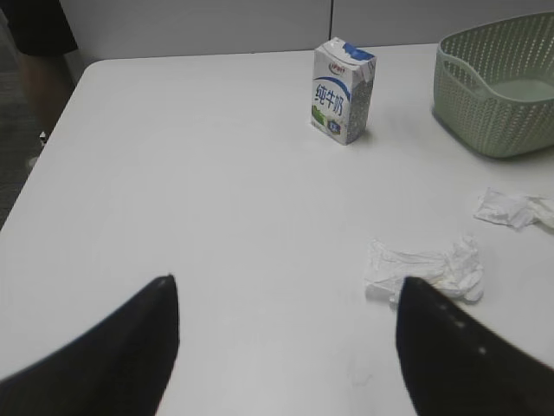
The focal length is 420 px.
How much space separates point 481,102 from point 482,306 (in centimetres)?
21.1

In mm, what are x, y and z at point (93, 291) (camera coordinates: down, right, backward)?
(90, -174, -400)

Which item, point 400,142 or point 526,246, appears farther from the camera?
point 400,142

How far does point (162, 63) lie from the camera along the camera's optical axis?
0.672 metres

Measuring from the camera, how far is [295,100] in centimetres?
59.5

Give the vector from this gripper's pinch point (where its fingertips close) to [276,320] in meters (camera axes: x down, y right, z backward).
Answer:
(0.077, -0.005, -0.253)

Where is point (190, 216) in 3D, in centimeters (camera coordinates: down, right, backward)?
(2.2, -9.7, -45.8)

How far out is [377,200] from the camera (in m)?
0.464

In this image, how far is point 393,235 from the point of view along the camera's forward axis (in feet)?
1.415

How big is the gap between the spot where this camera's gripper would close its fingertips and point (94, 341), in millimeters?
53

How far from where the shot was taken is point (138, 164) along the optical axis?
0.517 m

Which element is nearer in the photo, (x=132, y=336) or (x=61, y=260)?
(x=132, y=336)

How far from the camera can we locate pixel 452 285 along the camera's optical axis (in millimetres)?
381

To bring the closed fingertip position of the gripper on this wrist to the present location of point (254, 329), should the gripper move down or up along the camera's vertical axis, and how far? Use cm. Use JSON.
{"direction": "down", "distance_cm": 8.4}

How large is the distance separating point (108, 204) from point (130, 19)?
1.046 ft

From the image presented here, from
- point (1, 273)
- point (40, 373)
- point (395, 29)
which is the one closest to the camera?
point (40, 373)

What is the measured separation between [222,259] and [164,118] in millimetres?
251

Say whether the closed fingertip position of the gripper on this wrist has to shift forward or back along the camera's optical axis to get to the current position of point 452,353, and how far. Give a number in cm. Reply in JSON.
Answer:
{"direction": "back", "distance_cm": 3.4}

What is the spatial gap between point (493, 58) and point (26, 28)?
33.28 inches

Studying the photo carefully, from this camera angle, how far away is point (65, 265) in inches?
16.56

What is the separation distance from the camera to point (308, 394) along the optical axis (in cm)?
33.1

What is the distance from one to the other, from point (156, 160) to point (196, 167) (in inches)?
2.06

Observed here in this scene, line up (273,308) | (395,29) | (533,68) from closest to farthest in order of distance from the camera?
(273,308) < (533,68) < (395,29)

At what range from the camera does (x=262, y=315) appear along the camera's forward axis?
377 mm

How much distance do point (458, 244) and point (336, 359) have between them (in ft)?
0.527

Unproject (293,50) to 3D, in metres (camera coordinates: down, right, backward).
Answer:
(-0.232, 0.023, -0.685)

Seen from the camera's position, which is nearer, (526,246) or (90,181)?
(526,246)
